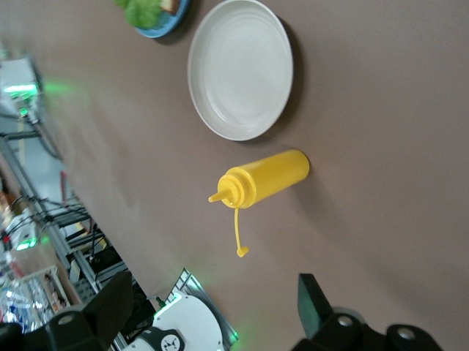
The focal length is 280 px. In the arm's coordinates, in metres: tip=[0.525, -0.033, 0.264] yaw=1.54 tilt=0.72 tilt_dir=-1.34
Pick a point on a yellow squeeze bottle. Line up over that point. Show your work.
Yellow squeeze bottle: pixel (246, 184)
Spot straight below the gripper: (360, 176)
Offset right in the picture ~ -0.075 m
Offset up in the picture ~ 0.010 m, ignoring height (the point only appears below the landing spot because of the viewpoint)
Picture right, in the arm's axes = (cos(yaw), sin(yaw)) = (cos(1.54), sin(1.54)) = (0.031, 1.000)
Picture up, in the arm's axes = (-sin(yaw), cos(yaw)) = (-1.000, 0.031)
Move = offset right * picture right + offset up * picture up = -0.075 * (0.031, 1.000) + 0.010 * (-1.000, 0.031) = (-0.012, -0.075) m
Goal = tip + move = (0.525, -0.033) + (-0.012, -0.075) = (0.513, -0.108) m
Length of the move = sqrt((-0.012)**2 + (-0.075)**2) = 0.076 m
Lined up already (within 0.02 m)? 0.076 >= 0.02, so no
